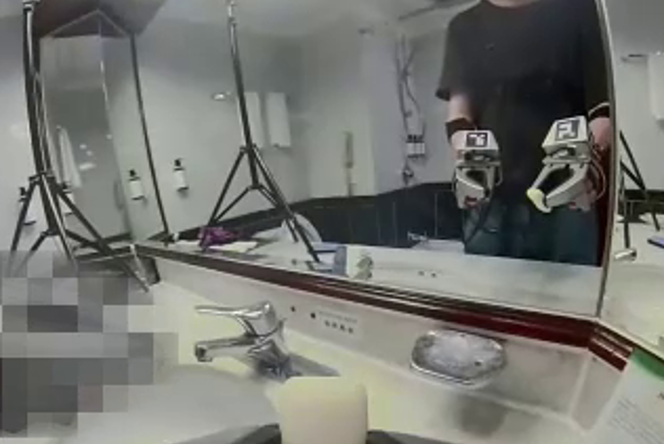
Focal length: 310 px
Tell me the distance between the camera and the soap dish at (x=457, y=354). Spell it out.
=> thirty-five centimetres
